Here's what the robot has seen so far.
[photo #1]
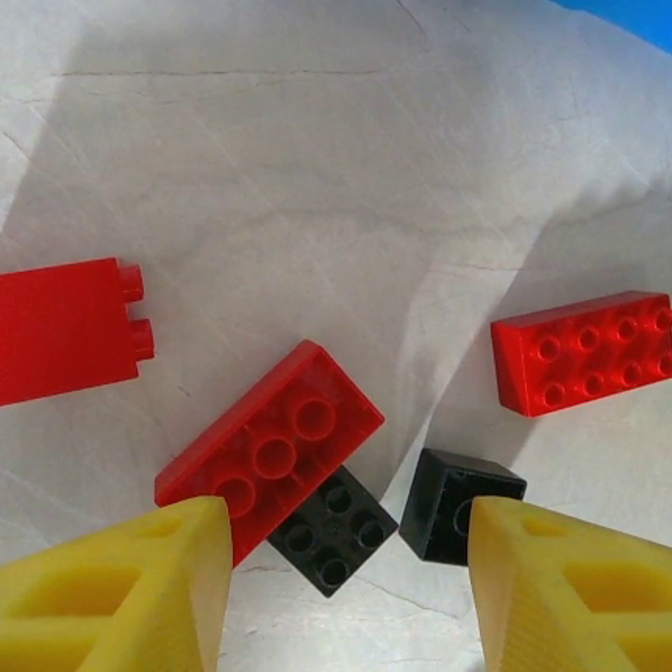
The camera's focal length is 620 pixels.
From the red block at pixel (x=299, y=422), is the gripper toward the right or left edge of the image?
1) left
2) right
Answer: 2
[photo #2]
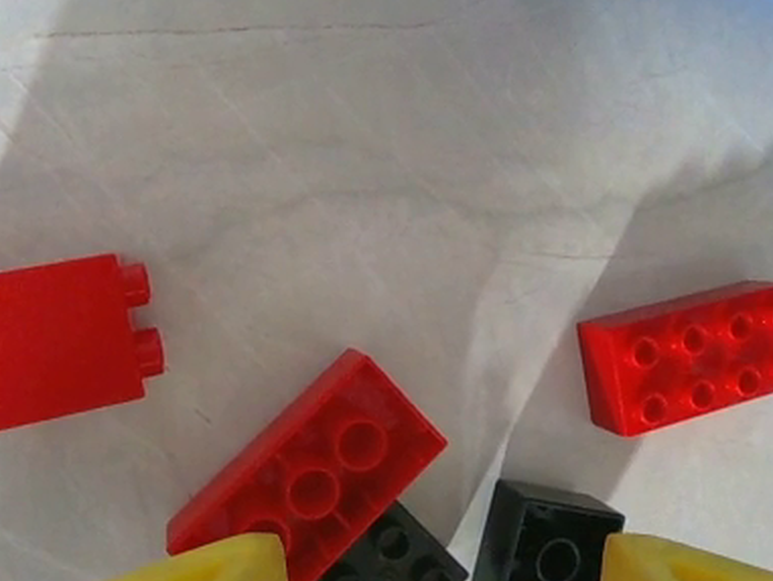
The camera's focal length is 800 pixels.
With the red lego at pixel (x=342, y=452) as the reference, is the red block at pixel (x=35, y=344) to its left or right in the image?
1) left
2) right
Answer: 1
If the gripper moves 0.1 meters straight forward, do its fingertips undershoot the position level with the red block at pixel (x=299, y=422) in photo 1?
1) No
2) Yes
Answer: 1
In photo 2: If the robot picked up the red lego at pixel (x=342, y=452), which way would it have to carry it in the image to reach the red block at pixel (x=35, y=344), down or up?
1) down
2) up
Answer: 2
